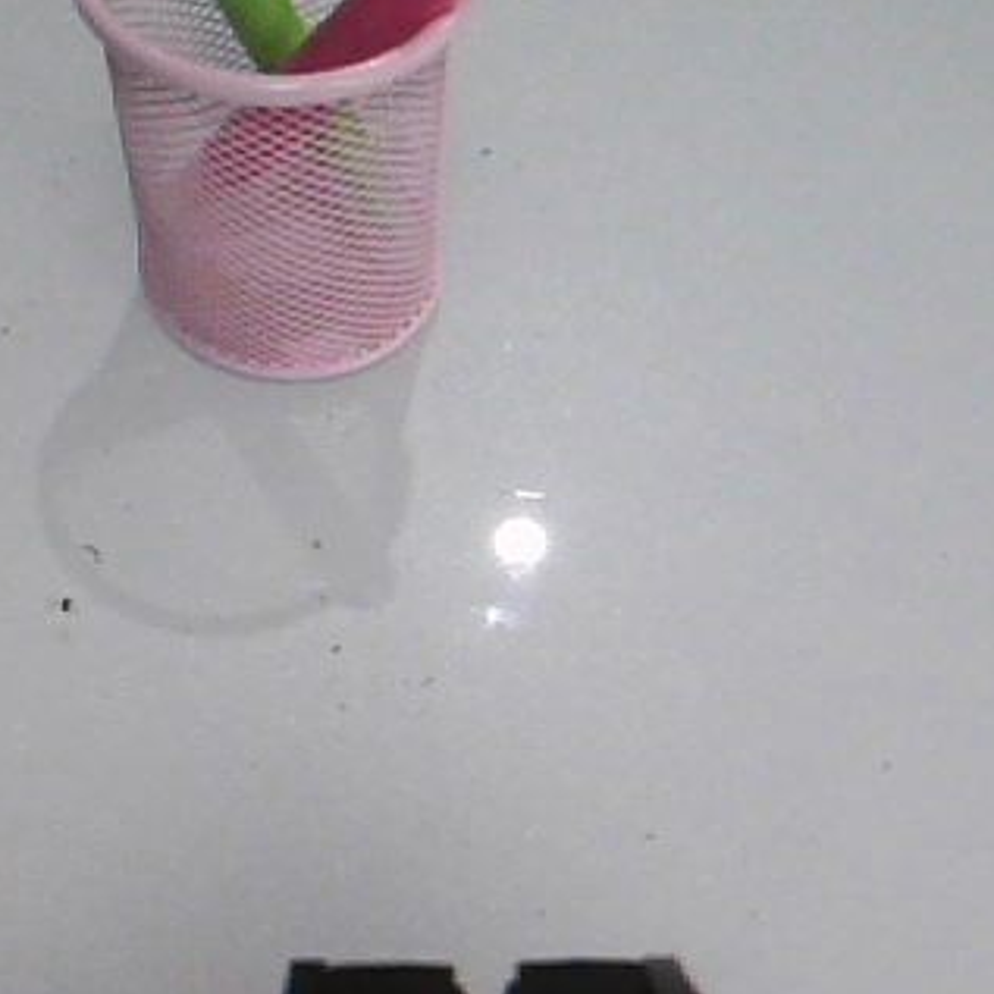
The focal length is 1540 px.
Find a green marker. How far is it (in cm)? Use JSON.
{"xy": [264, 26], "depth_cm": 36.5}
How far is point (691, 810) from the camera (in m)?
0.355
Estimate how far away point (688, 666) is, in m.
0.373
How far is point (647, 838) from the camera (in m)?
0.351
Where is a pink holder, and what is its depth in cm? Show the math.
Position in the image: (286, 189)
Edge pixels: (127, 156), (437, 175)
Size in pixels = √((437 - 127)² + (175 - 156)²) = 311 px
Actual size ≈ 7.3 cm
Distance = focal length · actual size / size in pixels = 1540 · 7.3 / 311 = 36.1 cm
